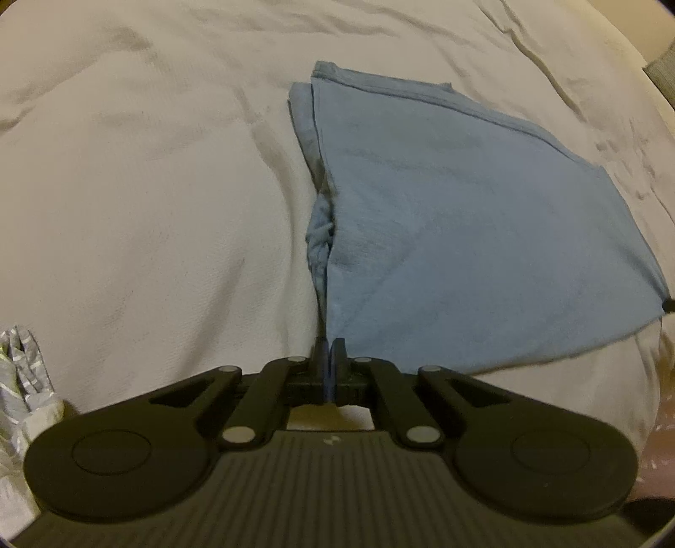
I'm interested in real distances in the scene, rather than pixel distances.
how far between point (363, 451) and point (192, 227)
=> 6.6 inches.
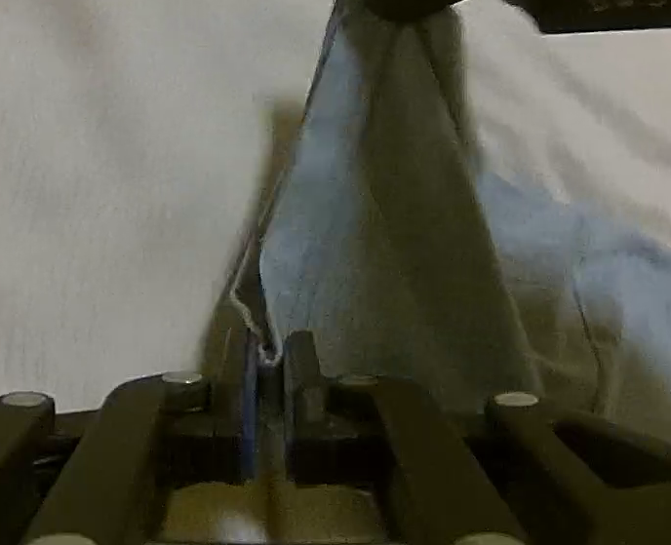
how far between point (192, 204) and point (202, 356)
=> 1.8 inches.
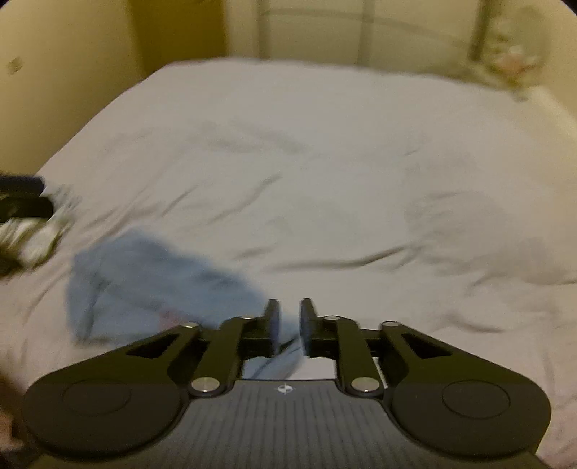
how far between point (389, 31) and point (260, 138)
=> 67.6 inches.
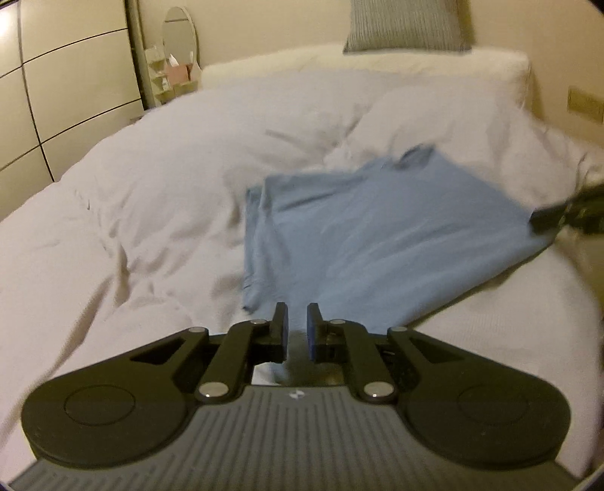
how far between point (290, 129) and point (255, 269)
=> 12.3 inches.
